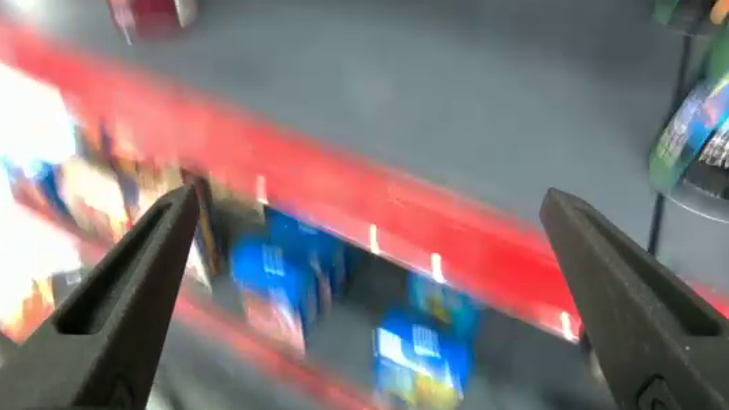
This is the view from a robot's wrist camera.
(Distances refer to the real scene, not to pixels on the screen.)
How far is the spot at pixel (x=0, y=4) away from the spot at pixel (x=668, y=208)? Roughly is fine. Don't use digits.
Answer:
forty-seven centimetres
How far is the spot at pixel (x=685, y=241) away from the spot at pixel (x=623, y=19)? Roughly is fine. Don't use digits.
Answer:
nineteen centimetres
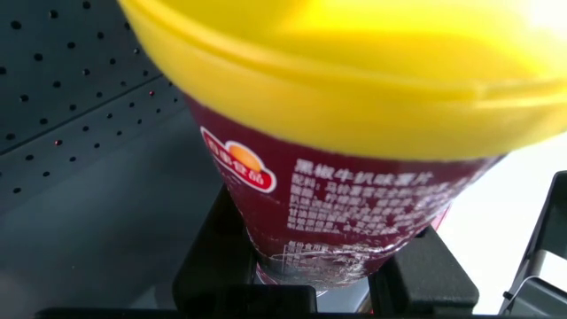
How far is the spot at pixel (x=113, y=24) away from the spot at pixel (x=125, y=72)? Roughly is fine. Don't use digits.
Answer:
four centimetres
How far is the spot at pixel (x=185, y=120) away from the spot at pixel (x=145, y=89)? Roughly is fine. Don't use digits.
Answer:
five centimetres
